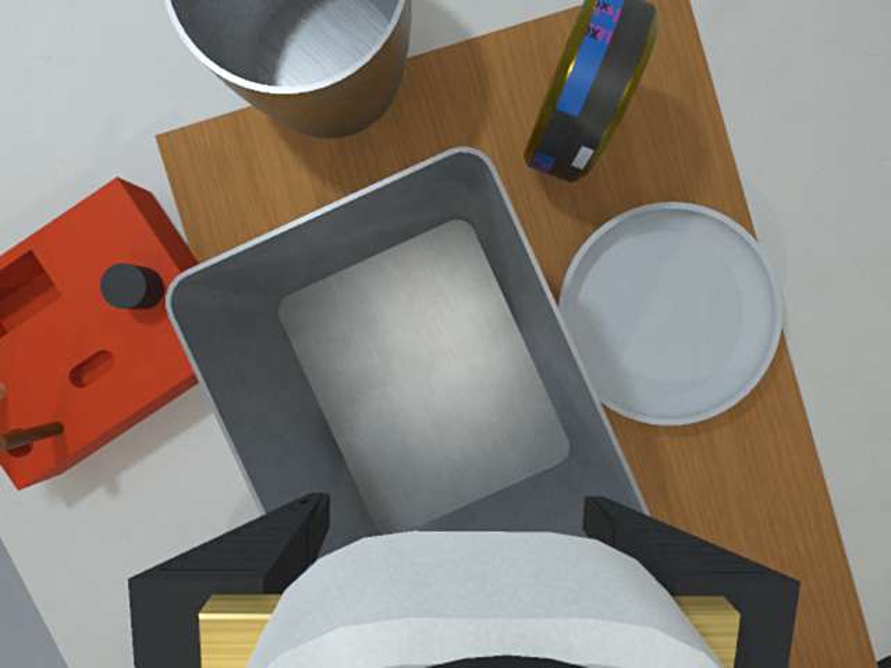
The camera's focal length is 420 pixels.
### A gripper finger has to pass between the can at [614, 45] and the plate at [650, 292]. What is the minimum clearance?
3.1 cm

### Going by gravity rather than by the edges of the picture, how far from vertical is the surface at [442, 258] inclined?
90 degrees

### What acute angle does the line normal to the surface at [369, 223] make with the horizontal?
0 degrees

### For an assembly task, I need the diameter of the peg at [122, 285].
2.5 cm

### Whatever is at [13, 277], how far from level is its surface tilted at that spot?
90 degrees

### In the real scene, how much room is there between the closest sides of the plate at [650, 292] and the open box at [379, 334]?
1.5 cm

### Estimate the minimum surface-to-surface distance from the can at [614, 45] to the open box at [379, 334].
3.6 cm

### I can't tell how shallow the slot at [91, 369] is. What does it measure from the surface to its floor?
0.7 cm

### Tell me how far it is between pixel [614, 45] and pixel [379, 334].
18.9 cm

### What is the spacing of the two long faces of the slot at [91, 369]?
1.3 cm

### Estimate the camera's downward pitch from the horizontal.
89 degrees

